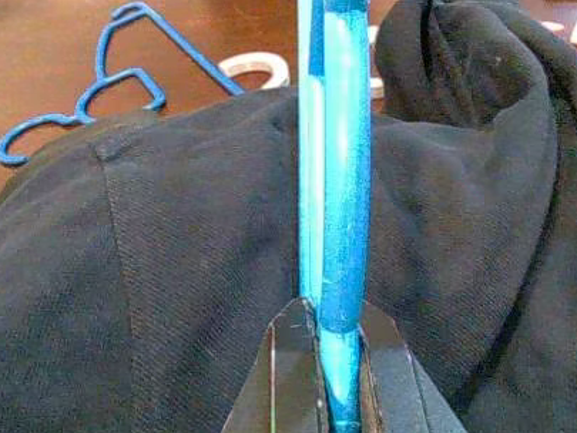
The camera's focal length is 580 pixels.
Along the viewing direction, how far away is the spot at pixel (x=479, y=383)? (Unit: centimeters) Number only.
15.3
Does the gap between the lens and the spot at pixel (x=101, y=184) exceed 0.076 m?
Yes
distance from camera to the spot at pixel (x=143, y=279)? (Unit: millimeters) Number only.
138
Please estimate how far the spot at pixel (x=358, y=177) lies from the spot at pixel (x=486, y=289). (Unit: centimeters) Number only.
8.5
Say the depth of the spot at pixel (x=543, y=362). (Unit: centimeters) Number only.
15.2
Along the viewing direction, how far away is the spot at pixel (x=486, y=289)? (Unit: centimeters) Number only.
15.1
